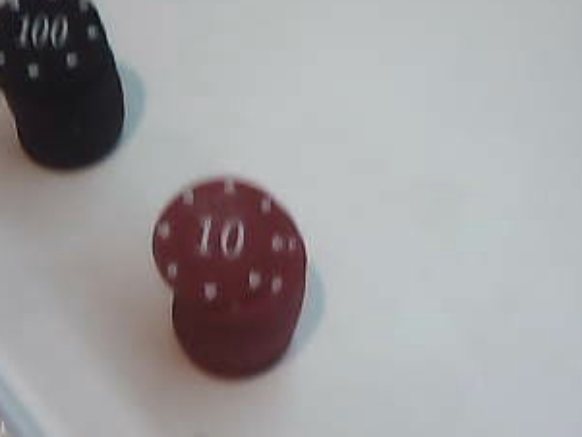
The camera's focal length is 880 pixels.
Input: How far does the dark-red chip at [229, 248] extend at its longest? Give it in centimetres.
Output: Lengthwise, the dark-red chip at [229, 248] comes in at around 5.9 cm.
Input: Before I do anything, I need to know how wide the dark-red chip at [229, 248] is. Give it in centimetres.
Output: The span of the dark-red chip at [229, 248] from edge to edge is 3.7 cm.
Input: Report the depth value at the dark-red chip at [229, 248]. Give it in centimetres.
Output: The camera sees the dark-red chip at [229, 248] at a depth of 24.3 cm.
